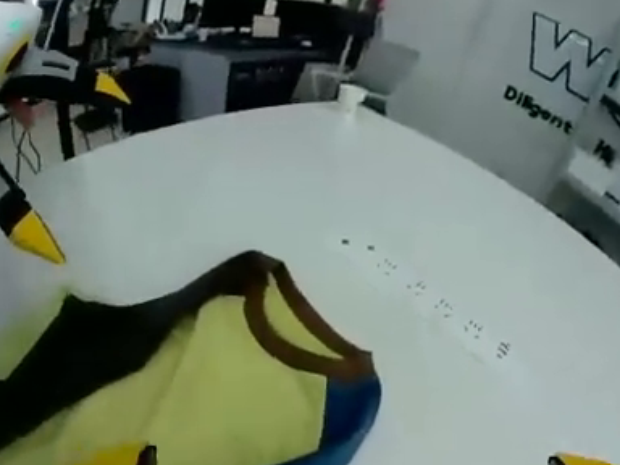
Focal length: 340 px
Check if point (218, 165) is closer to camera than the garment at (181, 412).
No.
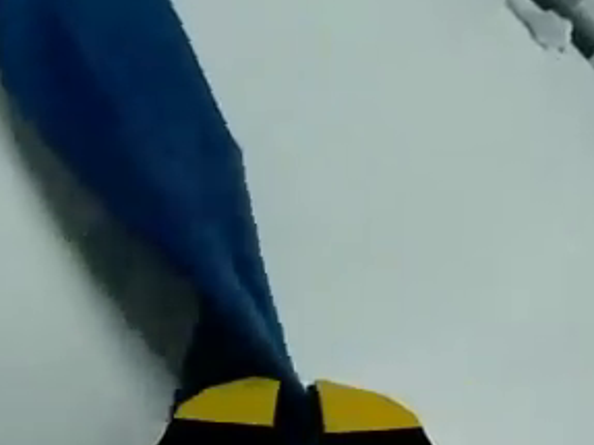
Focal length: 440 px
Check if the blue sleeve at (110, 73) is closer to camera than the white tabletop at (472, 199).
Yes.
